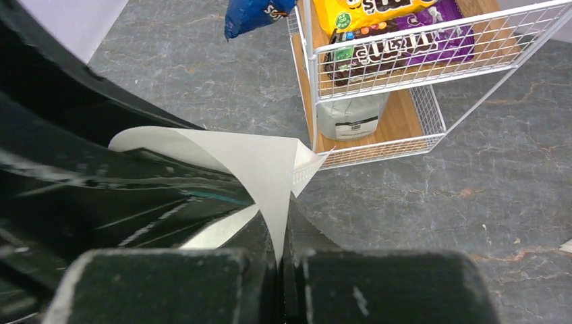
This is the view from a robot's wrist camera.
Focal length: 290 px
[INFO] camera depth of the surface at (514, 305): 0.414 metres
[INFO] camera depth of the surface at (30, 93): 0.101 metres
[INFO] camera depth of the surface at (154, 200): 0.115 metres
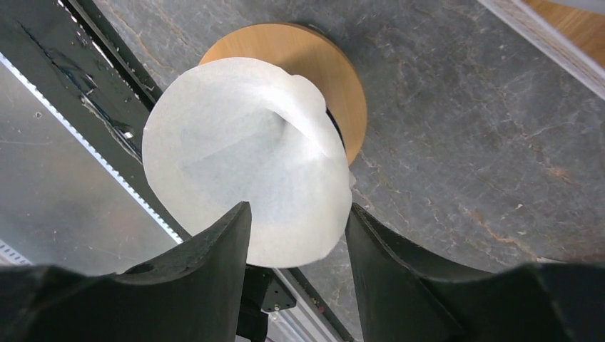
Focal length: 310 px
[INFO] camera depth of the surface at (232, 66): 0.121 metres
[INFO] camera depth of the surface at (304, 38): 0.175 metres
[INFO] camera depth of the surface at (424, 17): 0.284 metres
